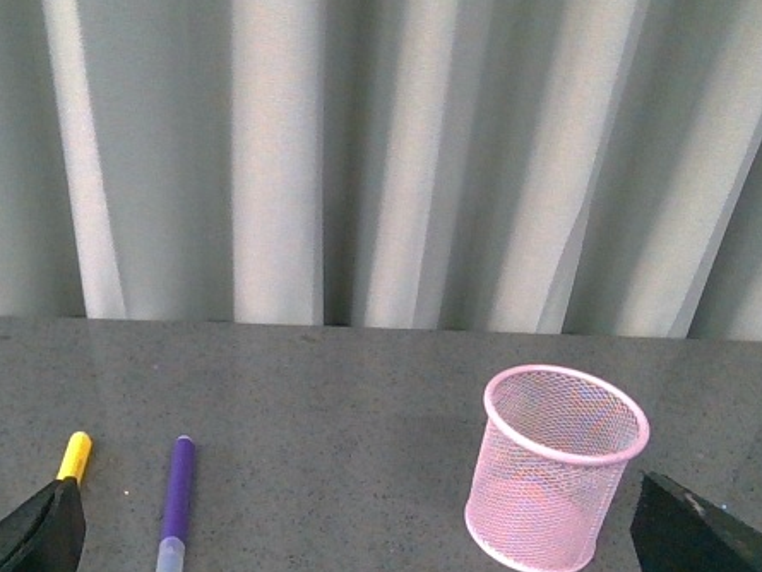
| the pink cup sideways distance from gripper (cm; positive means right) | +16.5 |
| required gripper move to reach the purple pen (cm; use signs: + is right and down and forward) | (-7.9, +23.2, +24.7) |
